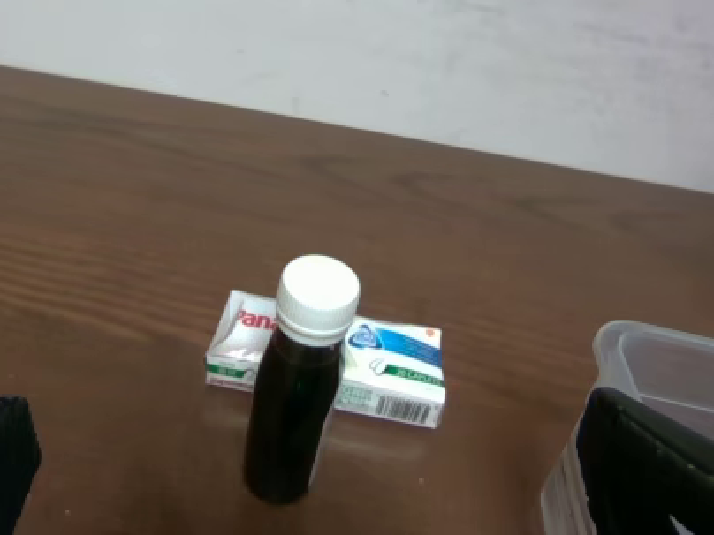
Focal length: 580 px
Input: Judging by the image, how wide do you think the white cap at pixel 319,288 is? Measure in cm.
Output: roughly 2.9 cm
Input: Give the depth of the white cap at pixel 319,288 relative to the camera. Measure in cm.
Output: roughly 20.9 cm
